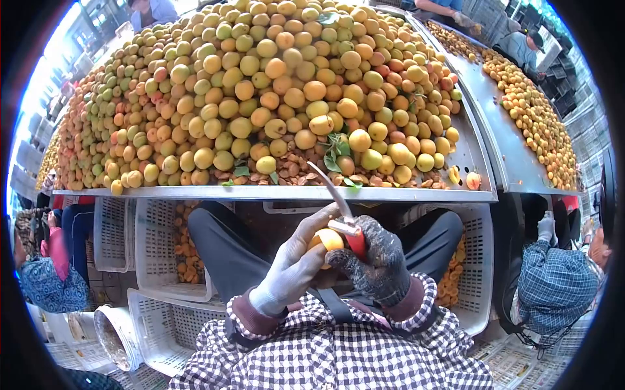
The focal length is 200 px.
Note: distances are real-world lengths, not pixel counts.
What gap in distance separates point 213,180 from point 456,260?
2.894 ft

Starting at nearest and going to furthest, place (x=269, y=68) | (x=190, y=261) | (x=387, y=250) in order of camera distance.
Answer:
(x=387, y=250), (x=269, y=68), (x=190, y=261)

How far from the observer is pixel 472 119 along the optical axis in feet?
1.434

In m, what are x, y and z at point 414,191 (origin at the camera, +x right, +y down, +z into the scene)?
(0.211, -0.013, 0.373)

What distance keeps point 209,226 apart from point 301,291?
24.4 centimetres

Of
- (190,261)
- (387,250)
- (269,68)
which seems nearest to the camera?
(387,250)

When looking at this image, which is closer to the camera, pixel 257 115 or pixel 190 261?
pixel 257 115

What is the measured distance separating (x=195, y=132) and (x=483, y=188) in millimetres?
760

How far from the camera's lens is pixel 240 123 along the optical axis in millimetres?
373

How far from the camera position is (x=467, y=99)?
459 mm

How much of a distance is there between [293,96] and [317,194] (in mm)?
214

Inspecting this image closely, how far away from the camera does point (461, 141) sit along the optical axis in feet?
1.529

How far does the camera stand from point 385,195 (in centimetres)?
37.1

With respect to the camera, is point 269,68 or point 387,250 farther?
point 269,68

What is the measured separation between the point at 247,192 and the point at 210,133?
0.507ft

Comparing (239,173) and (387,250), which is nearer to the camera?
(387,250)

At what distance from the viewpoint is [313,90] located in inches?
14.55

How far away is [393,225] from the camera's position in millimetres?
791

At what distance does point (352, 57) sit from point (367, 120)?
6.29 inches

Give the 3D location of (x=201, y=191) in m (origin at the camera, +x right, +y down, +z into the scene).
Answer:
(-0.228, -0.013, 0.371)

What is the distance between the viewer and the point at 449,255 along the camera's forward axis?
1.140 feet

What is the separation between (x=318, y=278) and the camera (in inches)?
9.56

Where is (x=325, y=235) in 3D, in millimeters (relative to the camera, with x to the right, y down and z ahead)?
(15, 42, 223)
